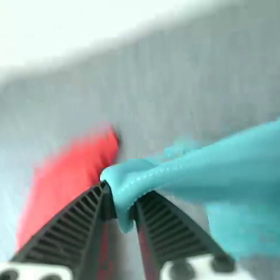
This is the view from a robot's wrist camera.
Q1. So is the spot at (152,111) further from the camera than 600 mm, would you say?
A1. no

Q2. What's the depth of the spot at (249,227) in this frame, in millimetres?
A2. Around 269 mm.

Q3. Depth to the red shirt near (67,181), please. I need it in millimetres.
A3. 376 mm.

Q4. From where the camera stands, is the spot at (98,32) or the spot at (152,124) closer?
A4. I'd say the spot at (152,124).

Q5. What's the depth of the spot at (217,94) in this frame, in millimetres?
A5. I'd say 389 mm.

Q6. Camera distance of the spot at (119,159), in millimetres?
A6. Close to 403 mm.

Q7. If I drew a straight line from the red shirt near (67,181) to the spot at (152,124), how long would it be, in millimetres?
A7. It's about 153 mm.

